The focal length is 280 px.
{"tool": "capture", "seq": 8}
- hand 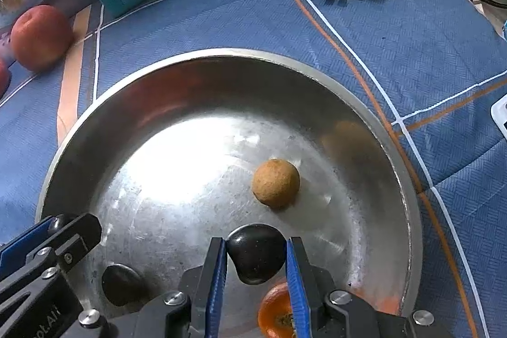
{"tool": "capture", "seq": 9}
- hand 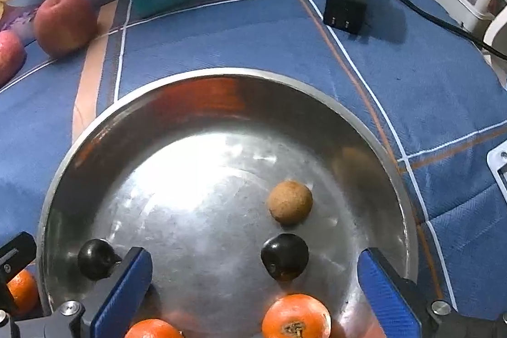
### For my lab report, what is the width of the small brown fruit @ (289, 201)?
26 millimetres

